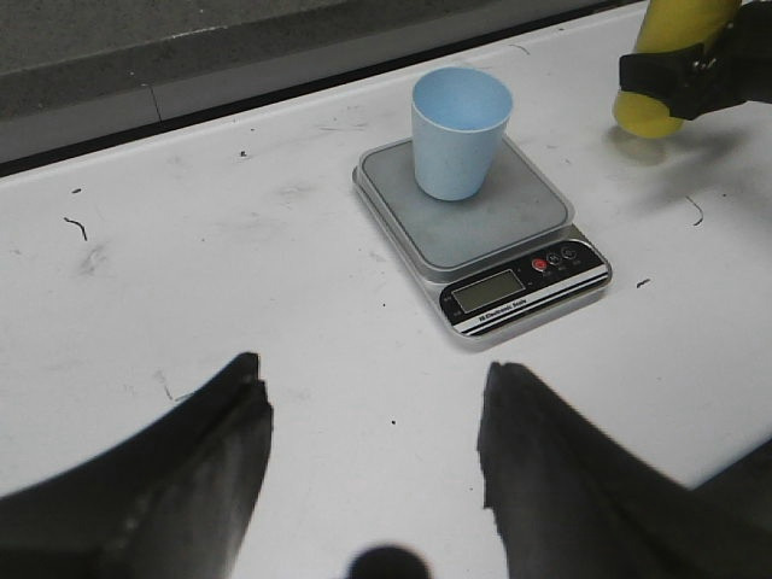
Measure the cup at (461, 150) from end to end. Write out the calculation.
Physical size ≈ 10.1 cm
Endpoints: (461, 68), (461, 199)
Apparent size = 199 − 68 = 131 px
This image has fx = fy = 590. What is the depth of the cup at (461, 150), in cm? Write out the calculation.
Depth = focal length × physical size ÷ apparent size = 590 × 10.1 ÷ 131 = 45.5 cm
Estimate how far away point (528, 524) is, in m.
0.10
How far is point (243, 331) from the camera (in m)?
0.44
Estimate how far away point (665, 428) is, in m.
0.41
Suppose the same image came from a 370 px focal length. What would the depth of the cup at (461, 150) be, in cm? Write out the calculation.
Depth = focal length × physical size ÷ apparent size = 370 × 10.1 ÷ 131 = 28.5 cm
